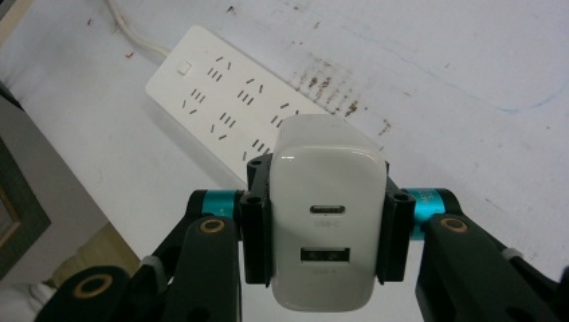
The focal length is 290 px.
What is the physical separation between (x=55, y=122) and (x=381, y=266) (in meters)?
0.424

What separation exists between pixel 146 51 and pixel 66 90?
4.88 inches

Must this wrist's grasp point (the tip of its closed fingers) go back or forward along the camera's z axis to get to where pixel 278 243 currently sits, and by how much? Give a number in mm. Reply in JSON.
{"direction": "back", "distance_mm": 29}

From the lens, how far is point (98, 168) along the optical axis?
1.064 feet

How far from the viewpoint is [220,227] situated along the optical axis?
0.232 ft

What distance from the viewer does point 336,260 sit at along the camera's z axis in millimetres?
83

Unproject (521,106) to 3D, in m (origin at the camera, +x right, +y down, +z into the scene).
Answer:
(0.180, -0.041, 0.219)

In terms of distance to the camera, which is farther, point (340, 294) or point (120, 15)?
point (120, 15)

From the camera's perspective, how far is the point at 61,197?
1.251m

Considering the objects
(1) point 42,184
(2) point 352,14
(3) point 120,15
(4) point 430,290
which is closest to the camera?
(4) point 430,290

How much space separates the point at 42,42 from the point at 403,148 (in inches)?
19.20

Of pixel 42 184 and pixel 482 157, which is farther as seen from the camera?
pixel 42 184

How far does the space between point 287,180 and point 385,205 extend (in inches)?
1.14

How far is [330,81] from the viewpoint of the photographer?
268mm

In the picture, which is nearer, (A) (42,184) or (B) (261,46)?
(B) (261,46)

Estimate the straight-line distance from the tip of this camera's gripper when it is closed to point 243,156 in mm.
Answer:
140

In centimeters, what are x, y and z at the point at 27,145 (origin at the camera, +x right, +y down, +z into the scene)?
(-122.6, -7.2, 138.3)

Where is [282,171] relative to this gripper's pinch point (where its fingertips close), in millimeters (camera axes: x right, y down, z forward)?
(-9, -4, -36)

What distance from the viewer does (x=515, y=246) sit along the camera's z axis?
0.202 metres

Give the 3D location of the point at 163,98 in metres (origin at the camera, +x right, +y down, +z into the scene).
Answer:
(-0.118, -0.060, 0.283)

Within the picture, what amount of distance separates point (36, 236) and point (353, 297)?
1.621m

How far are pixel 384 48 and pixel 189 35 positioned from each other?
18.8 cm

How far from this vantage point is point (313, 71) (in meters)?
0.275

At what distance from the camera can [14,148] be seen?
55.49 inches

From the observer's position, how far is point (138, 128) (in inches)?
12.59

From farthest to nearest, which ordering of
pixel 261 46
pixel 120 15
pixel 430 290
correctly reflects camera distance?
1. pixel 120 15
2. pixel 261 46
3. pixel 430 290

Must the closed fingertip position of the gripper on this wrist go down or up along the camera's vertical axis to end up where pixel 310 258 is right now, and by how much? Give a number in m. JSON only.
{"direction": "down", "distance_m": 0.021}
